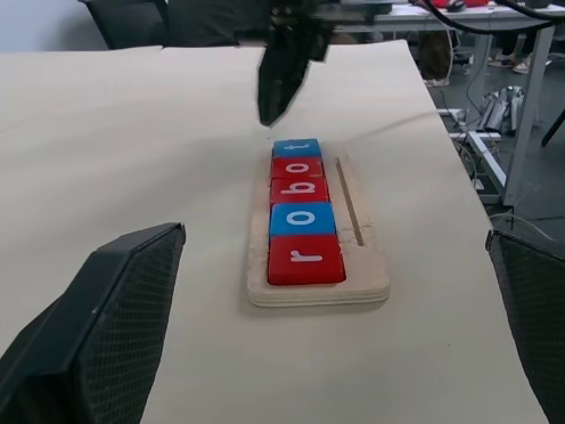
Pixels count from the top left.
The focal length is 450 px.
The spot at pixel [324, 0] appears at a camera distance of 0.306 meters.
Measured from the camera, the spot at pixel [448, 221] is 0.264 meters away.
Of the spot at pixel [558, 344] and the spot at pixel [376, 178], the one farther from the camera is the spot at pixel [376, 178].
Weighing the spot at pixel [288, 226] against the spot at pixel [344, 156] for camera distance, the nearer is the spot at pixel [288, 226].
